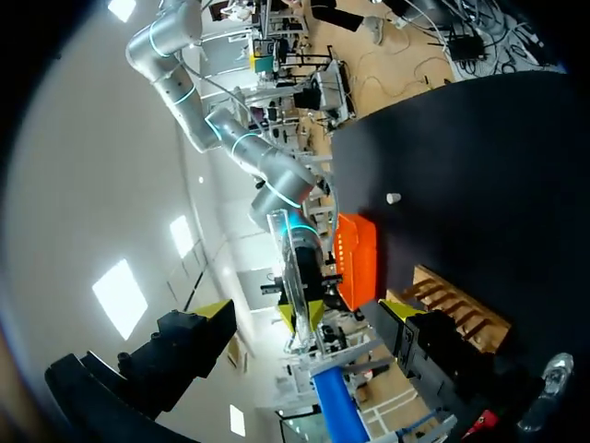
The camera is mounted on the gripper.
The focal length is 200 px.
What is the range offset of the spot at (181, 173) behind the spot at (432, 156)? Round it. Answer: about 283cm
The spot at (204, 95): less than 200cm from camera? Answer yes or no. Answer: no
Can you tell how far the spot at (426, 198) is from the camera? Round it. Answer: about 31cm
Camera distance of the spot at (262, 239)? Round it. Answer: about 558cm
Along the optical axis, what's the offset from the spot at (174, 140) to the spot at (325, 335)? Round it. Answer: about -52cm
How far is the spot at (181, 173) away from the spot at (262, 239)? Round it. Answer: about 304cm
